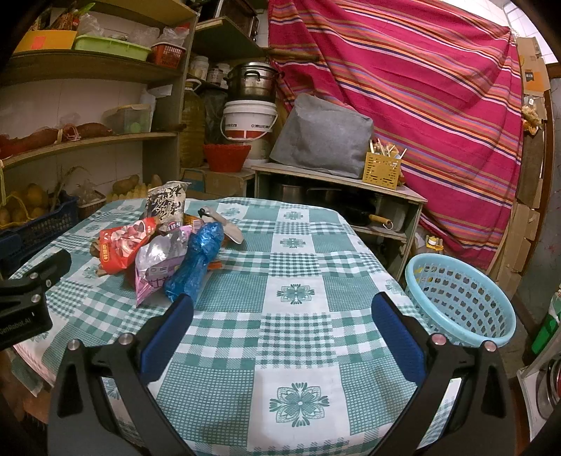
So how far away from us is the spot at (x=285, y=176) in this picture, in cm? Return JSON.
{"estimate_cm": 104.9}
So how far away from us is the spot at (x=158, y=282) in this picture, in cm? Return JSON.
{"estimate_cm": 22.2}
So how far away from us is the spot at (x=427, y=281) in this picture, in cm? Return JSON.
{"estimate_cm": 37.6}
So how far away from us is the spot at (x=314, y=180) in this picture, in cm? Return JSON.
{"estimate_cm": 106.4}
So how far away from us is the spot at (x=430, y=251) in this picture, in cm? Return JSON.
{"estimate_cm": 98.1}
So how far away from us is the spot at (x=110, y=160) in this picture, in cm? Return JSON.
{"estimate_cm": 72.8}
